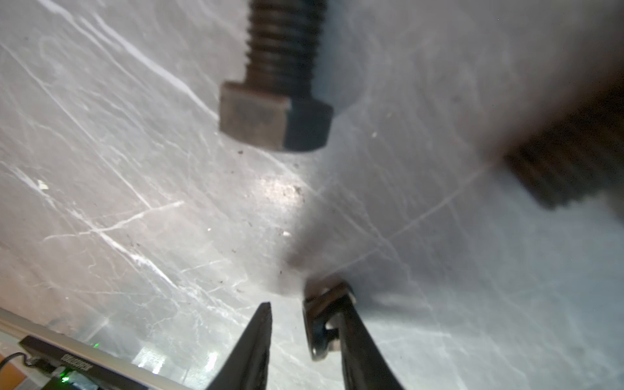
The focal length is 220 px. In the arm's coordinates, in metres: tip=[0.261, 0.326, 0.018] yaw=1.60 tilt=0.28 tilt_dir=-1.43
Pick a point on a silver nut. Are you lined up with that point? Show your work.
Silver nut: at (318, 326)
Going straight down, the gripper lands at: (307, 315)
Error right in the image ≈ 0.005 m
Error up in the image ≈ -0.001 m
Image right, in the arm's axes = (cos(yaw), sin(yaw)) = (cos(1.60), sin(1.60)) = (-0.029, 1.000)
Image up, in the arm's axes = (-sin(yaw), cos(yaw)) = (-1.000, -0.029)
Move = error right × image right + error up × image up = 0.005 × (-0.029, 1.000) + (-0.001) × (-1.000, -0.029) = (0.001, 0.005) m
New position = tip + move = (0.261, 0.326) + (0.001, 0.005) = (0.262, 0.331) m
Distance to move = √(0.001² + 0.005²) = 0.005 m
Lined up (within 0.02 m)? 0.005 < 0.02, so yes
